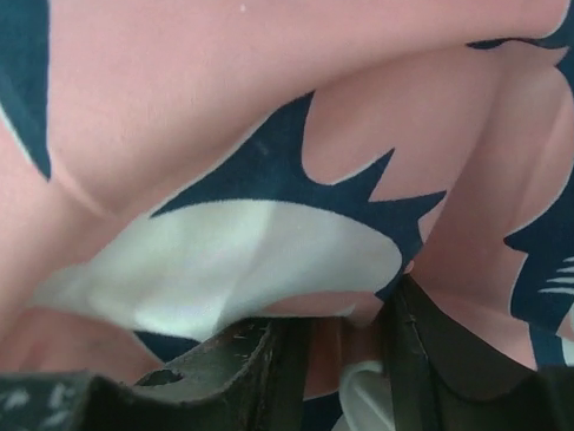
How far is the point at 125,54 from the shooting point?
87 millimetres

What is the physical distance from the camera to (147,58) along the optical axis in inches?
3.41

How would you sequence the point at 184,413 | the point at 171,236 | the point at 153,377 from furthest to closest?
the point at 171,236 → the point at 153,377 → the point at 184,413

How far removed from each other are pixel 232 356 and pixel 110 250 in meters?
0.034

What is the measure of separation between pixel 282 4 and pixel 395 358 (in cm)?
7.4

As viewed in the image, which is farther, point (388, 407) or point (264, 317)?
point (388, 407)

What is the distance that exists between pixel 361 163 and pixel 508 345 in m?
0.067

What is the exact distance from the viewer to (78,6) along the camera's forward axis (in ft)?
0.288

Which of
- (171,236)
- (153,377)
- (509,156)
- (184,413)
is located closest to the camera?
(184,413)

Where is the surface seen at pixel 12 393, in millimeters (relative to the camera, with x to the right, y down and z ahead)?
(-17, 11, 36)

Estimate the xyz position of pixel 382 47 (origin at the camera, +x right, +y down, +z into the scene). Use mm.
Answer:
(17, -30, 88)

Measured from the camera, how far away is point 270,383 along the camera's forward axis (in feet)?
0.276

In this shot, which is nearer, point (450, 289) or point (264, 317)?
point (264, 317)

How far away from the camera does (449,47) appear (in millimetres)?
96

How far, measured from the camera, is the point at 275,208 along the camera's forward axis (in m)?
0.096

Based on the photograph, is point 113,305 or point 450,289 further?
point 450,289

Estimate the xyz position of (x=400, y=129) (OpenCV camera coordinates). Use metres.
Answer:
(0.022, -0.017, 0.098)

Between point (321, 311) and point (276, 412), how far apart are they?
0.025 meters

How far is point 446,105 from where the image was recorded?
100mm

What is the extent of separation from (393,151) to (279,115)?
2.3 centimetres

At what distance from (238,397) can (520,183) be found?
92mm

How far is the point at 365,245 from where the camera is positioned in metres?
0.102

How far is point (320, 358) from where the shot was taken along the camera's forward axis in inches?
4.88
